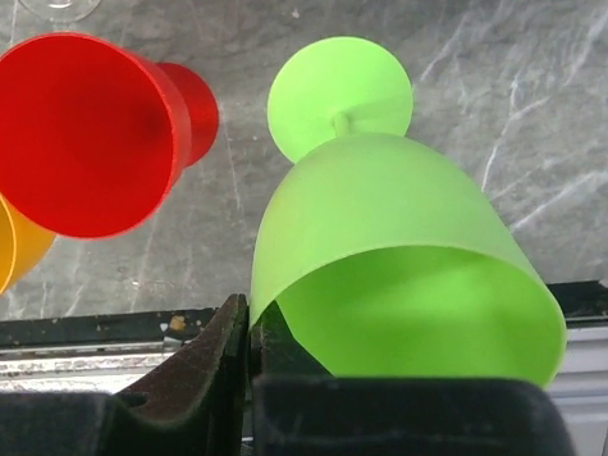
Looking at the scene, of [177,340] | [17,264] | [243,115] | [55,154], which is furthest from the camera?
[177,340]

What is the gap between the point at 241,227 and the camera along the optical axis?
1.259ft

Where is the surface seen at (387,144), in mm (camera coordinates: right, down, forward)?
(24, -25, 151)

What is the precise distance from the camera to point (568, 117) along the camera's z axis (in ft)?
1.24

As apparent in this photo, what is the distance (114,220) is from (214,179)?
155 millimetres

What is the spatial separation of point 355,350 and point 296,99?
0.13 metres

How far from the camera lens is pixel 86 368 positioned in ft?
1.33

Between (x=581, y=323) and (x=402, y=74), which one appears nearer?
(x=402, y=74)

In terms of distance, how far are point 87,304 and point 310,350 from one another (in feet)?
0.94

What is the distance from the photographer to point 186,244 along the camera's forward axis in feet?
1.26

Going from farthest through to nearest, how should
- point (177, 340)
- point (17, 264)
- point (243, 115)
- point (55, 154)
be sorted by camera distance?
point (177, 340)
point (243, 115)
point (55, 154)
point (17, 264)

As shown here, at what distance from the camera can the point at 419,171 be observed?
137 mm

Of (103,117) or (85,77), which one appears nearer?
(85,77)

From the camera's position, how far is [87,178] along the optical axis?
0.25 m

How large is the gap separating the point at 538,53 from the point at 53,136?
322 millimetres

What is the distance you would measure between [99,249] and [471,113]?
297mm

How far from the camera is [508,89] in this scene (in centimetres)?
36.9

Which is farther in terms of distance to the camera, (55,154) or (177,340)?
(177,340)

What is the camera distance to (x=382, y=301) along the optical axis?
0.587 ft

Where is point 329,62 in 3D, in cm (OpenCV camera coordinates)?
(1.2, -7.9, 24.5)

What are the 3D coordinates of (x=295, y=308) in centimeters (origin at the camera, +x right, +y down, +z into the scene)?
(-0.3, 2.7, 16.9)

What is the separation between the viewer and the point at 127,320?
16.31 inches

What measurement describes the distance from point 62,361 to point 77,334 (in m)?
0.03
